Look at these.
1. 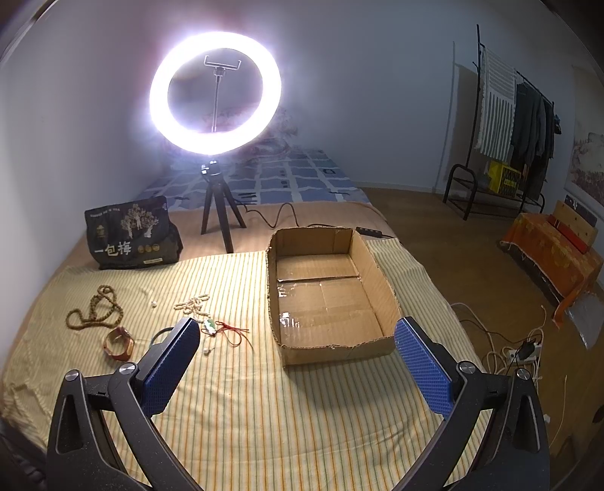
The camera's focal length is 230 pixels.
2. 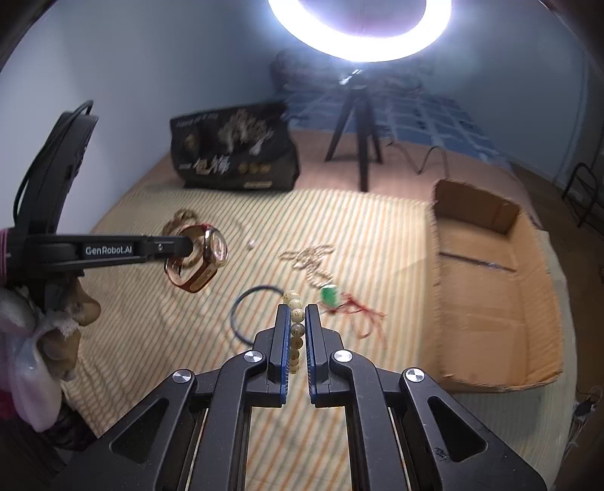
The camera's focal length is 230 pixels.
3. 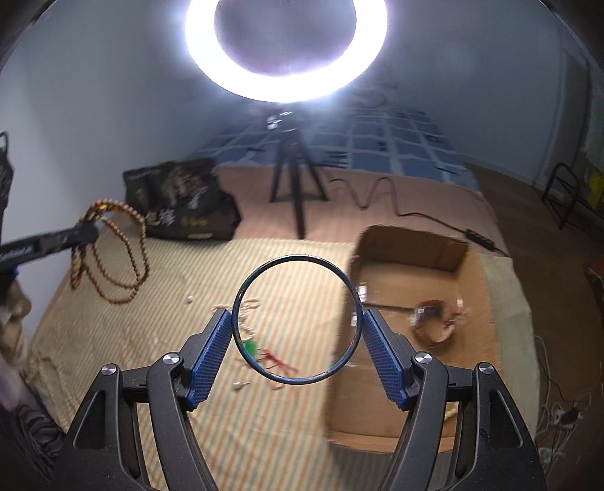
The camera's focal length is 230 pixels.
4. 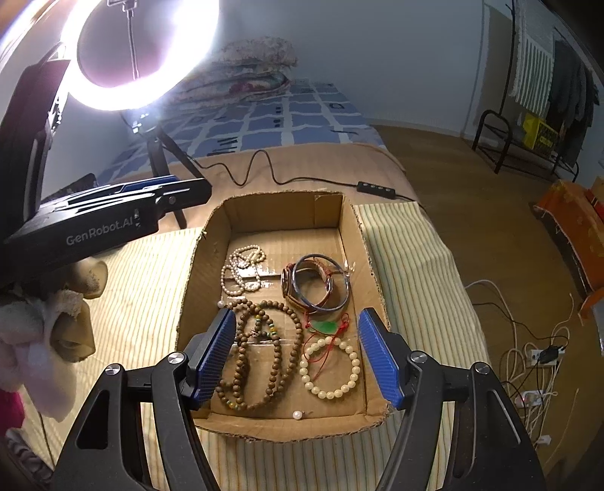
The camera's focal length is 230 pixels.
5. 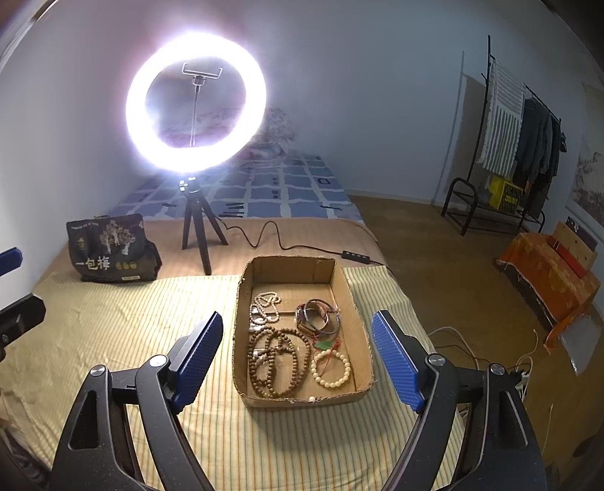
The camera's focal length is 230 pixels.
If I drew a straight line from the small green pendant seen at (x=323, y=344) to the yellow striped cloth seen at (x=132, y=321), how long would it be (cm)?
34.5 cm
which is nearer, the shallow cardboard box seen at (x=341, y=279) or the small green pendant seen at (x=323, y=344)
the small green pendant
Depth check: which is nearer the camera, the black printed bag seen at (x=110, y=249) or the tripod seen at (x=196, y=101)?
the tripod
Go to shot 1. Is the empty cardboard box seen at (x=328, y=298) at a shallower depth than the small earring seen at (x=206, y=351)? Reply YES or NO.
NO
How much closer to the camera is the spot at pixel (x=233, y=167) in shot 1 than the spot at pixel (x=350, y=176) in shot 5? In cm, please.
59.4 cm
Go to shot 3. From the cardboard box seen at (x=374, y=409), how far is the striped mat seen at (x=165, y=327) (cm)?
28.9 cm
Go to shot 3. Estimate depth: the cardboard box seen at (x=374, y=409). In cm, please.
19.1 cm
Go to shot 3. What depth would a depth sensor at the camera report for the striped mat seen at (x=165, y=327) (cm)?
28.2 cm
